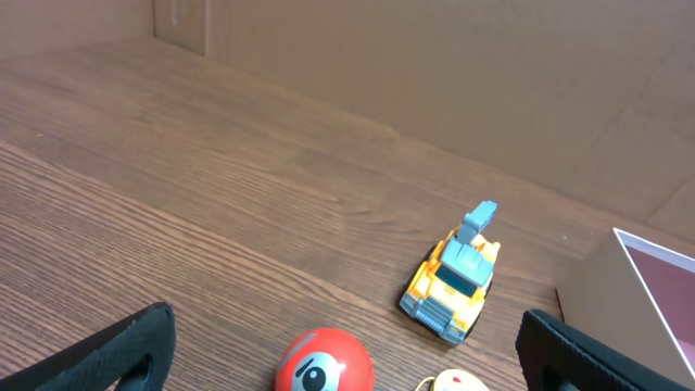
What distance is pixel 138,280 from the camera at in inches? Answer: approx. 10.3 inches
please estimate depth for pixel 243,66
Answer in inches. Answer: approx. 24.6 inches
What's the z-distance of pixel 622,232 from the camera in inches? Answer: approx. 12.9 inches
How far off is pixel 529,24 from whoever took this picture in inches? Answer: approx. 18.8 inches
